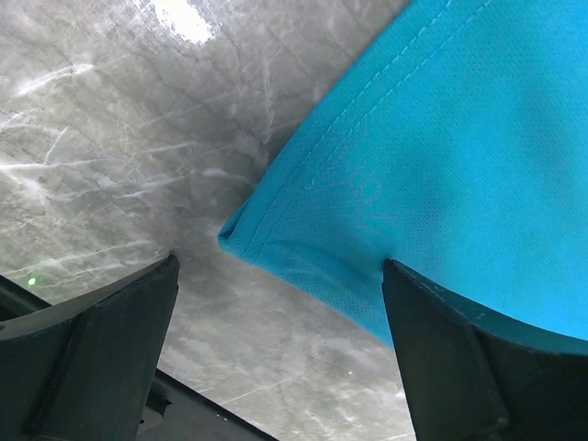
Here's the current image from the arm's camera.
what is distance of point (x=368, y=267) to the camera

Approximately 15.2 cm

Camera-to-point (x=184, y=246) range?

Approximately 14.6 cm

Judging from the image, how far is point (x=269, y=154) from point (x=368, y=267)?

Approximately 6.5 cm

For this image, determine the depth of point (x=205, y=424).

Approximately 22.7 cm

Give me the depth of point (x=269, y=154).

Approximately 12.4 cm

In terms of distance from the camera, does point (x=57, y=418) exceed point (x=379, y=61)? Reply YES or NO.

NO

